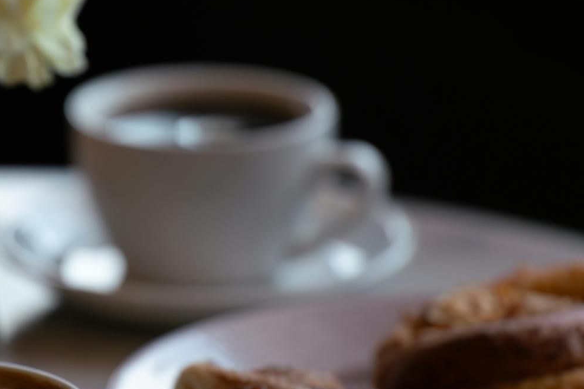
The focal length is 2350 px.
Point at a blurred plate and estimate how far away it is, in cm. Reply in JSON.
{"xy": [121, 296], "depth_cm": 91.8}
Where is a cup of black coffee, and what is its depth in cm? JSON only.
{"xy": [214, 166], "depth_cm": 94.4}
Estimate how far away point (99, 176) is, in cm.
96.8
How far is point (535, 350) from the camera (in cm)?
73.3
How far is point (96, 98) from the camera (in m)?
1.01
